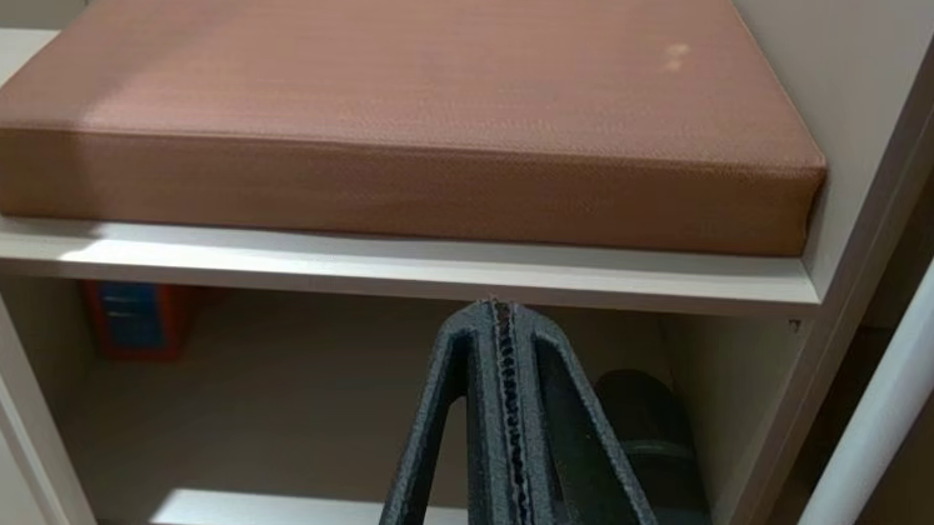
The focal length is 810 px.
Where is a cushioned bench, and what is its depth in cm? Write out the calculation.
Location: (416, 80)
Opposite edges: (10, 78), (803, 121)
Size in the image = √((803 − 10)² + (121 − 78)²) = 794 px
Physical size ≈ 65.8 cm
Depth = focal length × physical size ÷ size in the image = 810 × 65.8 ÷ 794 = 67.1 cm
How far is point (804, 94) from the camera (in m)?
0.664
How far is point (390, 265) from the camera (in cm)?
65.3
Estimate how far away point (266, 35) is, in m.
0.755
